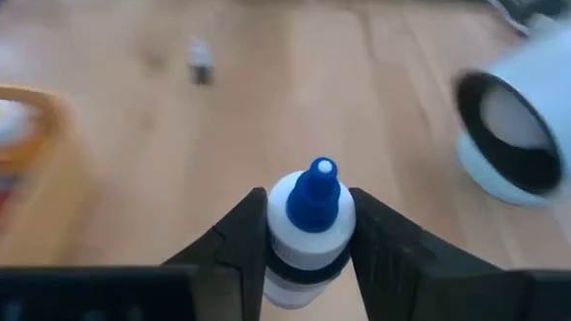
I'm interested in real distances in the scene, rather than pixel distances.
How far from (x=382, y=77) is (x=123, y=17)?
332 mm

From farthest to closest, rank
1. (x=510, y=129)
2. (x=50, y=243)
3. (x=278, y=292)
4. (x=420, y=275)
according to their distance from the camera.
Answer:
(x=510, y=129), (x=50, y=243), (x=278, y=292), (x=420, y=275)

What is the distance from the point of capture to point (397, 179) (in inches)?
11.54

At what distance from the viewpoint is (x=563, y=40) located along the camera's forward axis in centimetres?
20.6

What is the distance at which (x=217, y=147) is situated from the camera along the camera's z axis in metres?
0.293

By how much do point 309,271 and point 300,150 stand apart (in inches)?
8.32

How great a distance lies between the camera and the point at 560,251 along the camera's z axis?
0.879ft

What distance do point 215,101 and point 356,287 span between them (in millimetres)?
218

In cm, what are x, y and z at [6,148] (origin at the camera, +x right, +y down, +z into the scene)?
(-16.1, -0.7, 17.9)

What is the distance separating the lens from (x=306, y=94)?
1.136 ft

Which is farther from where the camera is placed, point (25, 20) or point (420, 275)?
point (25, 20)

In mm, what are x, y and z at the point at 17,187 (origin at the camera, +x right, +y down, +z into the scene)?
(-161, 16, 186)

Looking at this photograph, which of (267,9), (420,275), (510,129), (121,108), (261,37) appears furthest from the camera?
(267,9)

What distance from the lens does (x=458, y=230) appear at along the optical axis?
0.883 feet

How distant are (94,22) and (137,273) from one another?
45.2 centimetres

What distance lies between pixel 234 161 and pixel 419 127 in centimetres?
19.6

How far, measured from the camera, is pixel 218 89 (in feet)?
1.105

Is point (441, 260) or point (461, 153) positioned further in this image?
point (461, 153)

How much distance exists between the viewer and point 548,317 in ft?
0.119

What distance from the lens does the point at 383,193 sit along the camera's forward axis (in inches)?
11.14

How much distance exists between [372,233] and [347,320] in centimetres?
16.7

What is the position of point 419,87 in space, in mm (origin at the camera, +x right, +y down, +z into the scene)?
(156, -85, 372)

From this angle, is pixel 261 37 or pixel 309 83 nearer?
pixel 309 83
